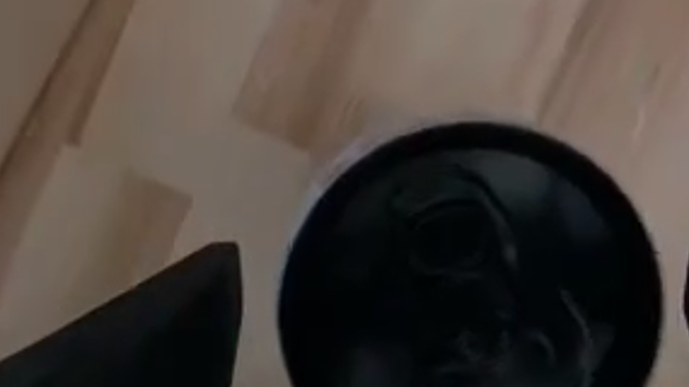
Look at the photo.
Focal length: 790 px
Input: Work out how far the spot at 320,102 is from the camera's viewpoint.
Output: That's 262 mm.
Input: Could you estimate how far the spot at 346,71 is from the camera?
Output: Depth: 260 mm.
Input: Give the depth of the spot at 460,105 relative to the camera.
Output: Roughly 261 mm.
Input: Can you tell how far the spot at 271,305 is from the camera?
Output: Estimated at 270 mm.
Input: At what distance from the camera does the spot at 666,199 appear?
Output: 265 mm or so.
